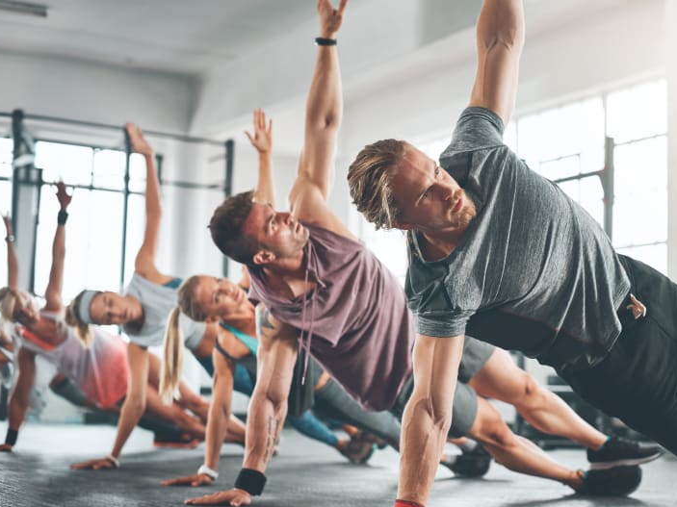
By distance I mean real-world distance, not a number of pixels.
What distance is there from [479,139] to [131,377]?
2.55m

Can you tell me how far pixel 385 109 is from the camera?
33.6ft

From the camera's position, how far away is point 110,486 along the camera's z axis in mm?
3348

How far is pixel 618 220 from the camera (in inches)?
317

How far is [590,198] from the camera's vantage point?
26.3ft

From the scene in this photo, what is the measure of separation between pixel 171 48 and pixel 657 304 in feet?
26.6

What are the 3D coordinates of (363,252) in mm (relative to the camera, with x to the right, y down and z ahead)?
(70, -3, 2874)

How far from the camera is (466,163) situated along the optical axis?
203cm

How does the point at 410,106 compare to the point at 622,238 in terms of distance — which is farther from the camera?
the point at 410,106

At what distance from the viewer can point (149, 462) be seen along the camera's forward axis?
4.55 meters

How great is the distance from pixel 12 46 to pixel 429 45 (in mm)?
4555

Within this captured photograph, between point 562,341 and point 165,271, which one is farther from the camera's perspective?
point 165,271

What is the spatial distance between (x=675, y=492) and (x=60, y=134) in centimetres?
804

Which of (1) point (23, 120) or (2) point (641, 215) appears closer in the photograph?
(2) point (641, 215)

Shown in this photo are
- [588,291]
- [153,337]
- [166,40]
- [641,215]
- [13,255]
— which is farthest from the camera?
[166,40]

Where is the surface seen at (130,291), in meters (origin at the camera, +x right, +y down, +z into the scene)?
(-0.94, 0.17, 4.63)

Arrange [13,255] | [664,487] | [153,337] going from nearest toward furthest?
[664,487] < [153,337] < [13,255]

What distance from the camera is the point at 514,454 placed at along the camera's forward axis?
313 cm

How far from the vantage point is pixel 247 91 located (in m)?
9.84

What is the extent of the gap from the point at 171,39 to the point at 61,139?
67.2 inches

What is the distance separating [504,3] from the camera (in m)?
2.24

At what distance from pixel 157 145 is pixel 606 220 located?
570 centimetres

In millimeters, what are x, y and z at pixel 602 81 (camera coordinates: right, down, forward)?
(1996, -1305, 7817)
